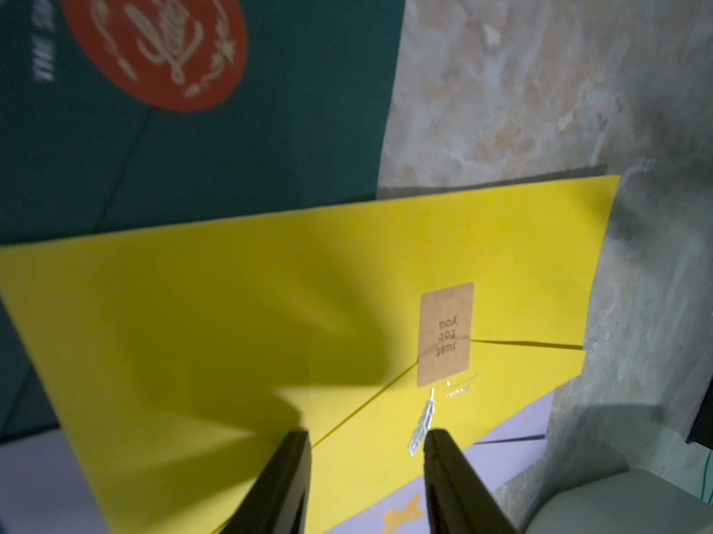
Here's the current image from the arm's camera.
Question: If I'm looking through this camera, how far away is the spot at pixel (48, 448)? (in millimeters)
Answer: 72 mm

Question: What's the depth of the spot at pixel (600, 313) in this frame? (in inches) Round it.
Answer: 7 in

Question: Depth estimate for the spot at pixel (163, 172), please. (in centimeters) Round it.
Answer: 7 cm

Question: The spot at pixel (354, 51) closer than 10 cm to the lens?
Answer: Yes

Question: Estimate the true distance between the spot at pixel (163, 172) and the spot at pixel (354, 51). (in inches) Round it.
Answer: 2 in

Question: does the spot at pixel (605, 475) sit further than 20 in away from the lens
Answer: No

